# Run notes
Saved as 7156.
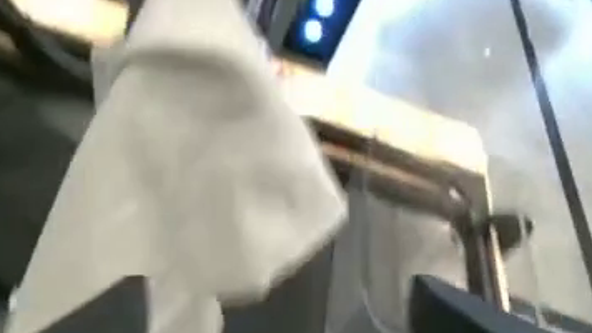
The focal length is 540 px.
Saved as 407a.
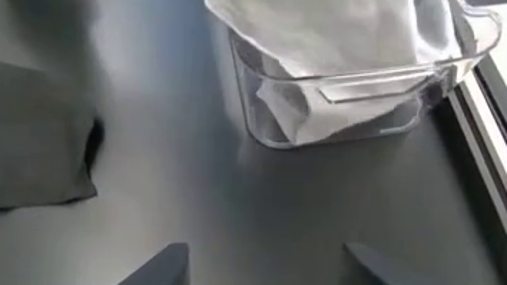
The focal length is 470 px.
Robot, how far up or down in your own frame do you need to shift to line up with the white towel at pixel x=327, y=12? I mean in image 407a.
55 mm up
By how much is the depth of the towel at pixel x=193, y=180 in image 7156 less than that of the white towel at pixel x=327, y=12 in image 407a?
95 mm
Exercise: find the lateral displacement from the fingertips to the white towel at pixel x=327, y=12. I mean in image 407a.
49 mm to the right
